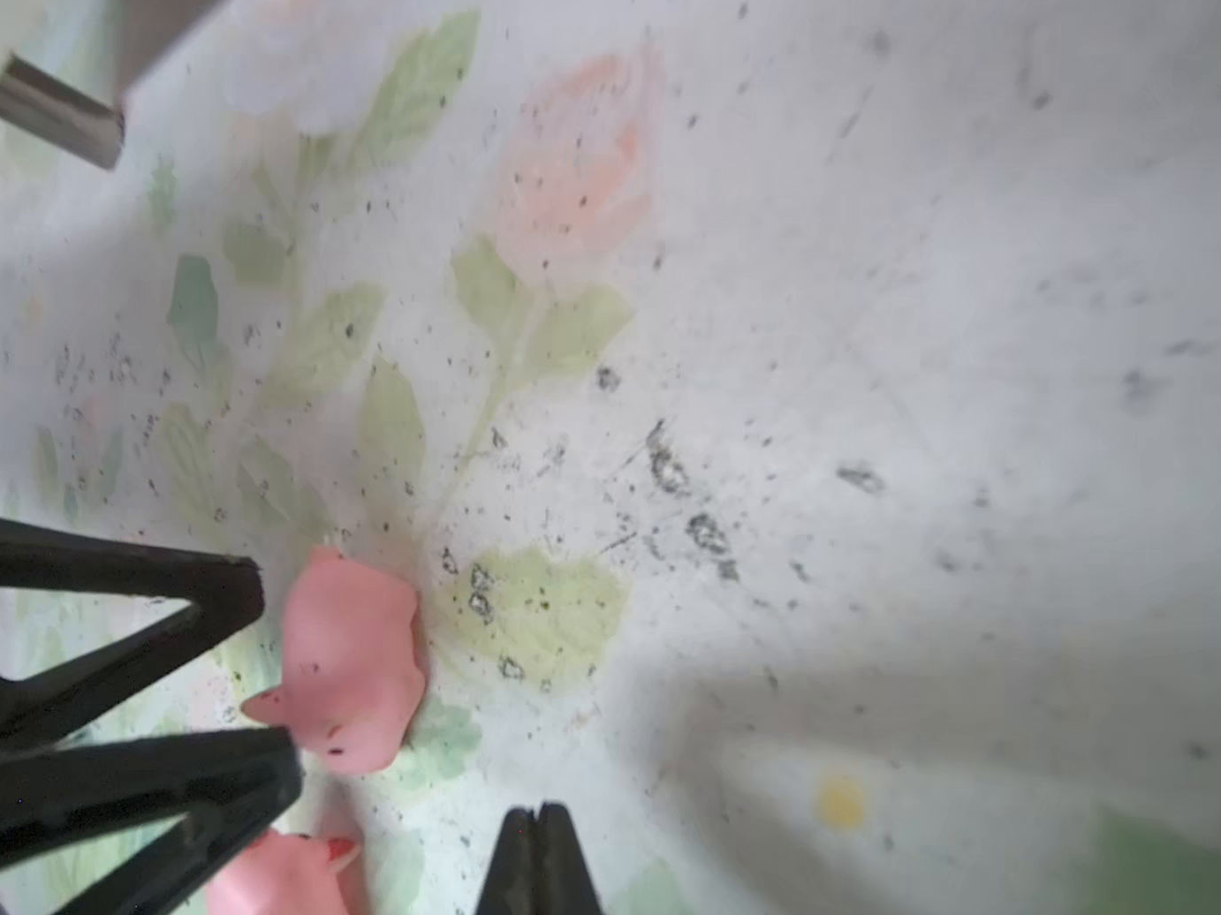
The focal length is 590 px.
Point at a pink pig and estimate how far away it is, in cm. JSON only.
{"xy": [349, 693], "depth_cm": 13.0}
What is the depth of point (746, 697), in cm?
10.5
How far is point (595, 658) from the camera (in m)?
0.122
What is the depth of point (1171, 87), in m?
0.081
